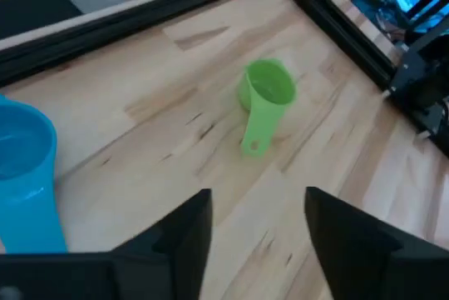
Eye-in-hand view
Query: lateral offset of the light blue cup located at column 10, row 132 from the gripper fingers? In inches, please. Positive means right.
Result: -7.4
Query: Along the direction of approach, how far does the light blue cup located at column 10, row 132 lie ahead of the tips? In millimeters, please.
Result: 107
